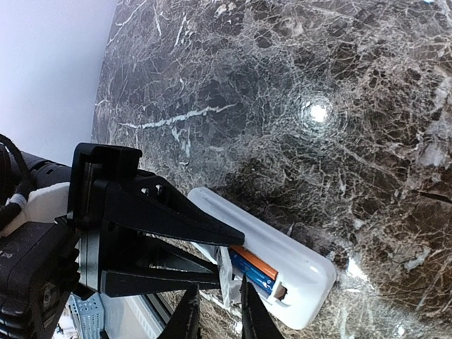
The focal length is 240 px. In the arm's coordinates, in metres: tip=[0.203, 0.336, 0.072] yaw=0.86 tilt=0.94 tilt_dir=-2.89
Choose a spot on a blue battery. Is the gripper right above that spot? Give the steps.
Blue battery: at (255, 275)
Where the gripper would land: (279, 266)
Error right in the image ≈ -0.015 m
Error up in the image ≈ -0.008 m
Image right, in the arm's axes = (cos(yaw), sin(yaw)) = (cos(0.86), sin(0.86)) = (0.652, 0.758)
Image up, in the arm's axes = (-sin(yaw), cos(yaw)) = (-0.758, 0.652)
Move = error right × image right + error up × image up = -0.015 × (0.652, 0.758) + (-0.008) × (-0.758, 0.652) = (-0.004, -0.017) m
New position = tip + move = (0.203, 0.336) + (-0.004, -0.017) = (0.199, 0.319) m
Distance to move = √((-0.004)² + (-0.017)²) = 0.017 m
Lined up (within 0.02 m)? 0.017 < 0.02, so yes
